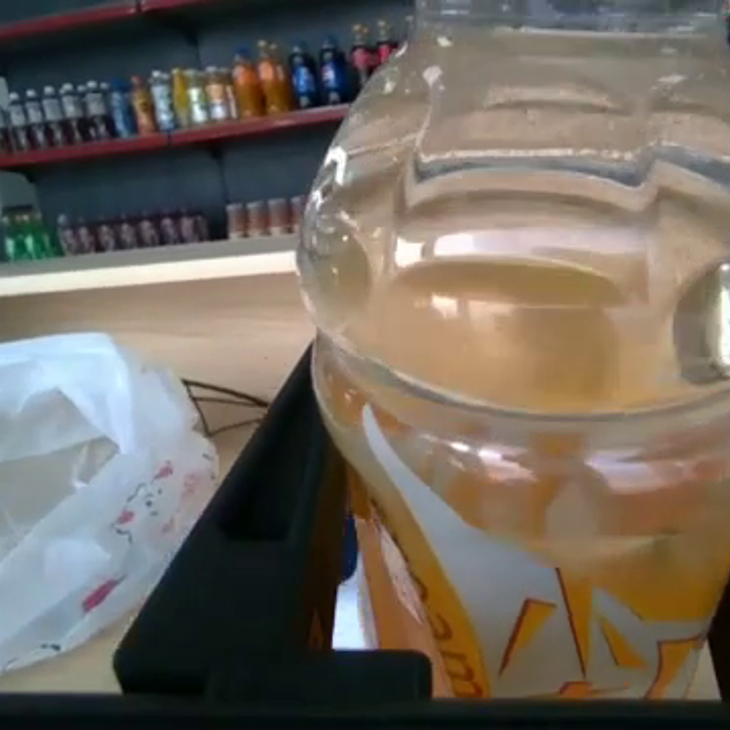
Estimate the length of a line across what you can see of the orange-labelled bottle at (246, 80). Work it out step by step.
Actual span ≈ 19.1 cm
Opposite edges: (241, 51), (252, 115)
Span in the image = √((252 − 241)² + (115 − 51)²) = 65 px
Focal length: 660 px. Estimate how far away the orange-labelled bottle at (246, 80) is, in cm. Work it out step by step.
Distance from the camera = focal length × actual span / span in the image = 660 × 19.1 / 65 = 193.9 cm
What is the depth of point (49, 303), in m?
0.748
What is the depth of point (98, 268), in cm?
60.3
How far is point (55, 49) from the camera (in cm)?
215.5
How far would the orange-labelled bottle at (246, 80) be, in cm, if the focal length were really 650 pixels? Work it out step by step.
Distance from the camera = focal length × actual span / span in the image = 650 × 19.1 / 65 = 191.0 cm
